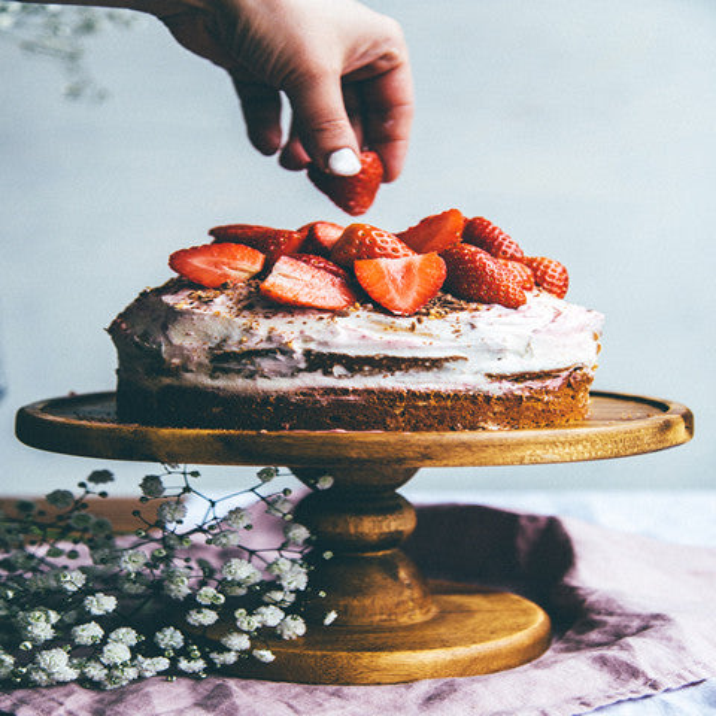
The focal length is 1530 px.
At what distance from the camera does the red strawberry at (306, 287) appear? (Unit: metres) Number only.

0.673

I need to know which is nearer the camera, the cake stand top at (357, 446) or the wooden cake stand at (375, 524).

cake stand top

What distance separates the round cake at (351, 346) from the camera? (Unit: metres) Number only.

0.660

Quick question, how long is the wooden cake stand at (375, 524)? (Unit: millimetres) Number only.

293

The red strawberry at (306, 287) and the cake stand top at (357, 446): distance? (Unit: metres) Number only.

0.093

